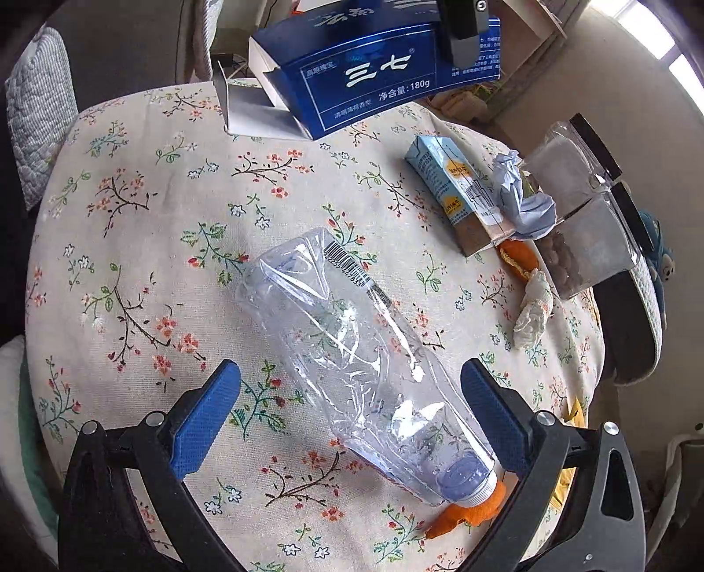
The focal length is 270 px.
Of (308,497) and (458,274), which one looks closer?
(308,497)

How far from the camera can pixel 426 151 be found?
214 mm

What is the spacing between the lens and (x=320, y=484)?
0.114m

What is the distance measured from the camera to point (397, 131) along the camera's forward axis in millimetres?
247

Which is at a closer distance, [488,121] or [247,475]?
[247,475]

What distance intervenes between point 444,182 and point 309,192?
0.117 m

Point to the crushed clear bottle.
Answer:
(364, 357)

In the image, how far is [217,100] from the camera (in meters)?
0.177

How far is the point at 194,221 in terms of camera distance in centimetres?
13.8

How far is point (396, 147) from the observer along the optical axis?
0.234m

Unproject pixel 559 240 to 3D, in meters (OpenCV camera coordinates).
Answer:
(0.261, -0.060, 0.268)

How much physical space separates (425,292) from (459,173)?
0.117m

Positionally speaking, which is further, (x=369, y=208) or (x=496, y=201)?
(x=496, y=201)

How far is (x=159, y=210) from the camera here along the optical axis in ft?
0.430

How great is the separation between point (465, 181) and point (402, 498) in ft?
0.799

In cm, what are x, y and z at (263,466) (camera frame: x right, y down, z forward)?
(-4.4, 8.8, 10.8)

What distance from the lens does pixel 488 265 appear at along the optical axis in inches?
8.84

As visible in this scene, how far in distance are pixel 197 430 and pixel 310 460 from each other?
0.073 metres
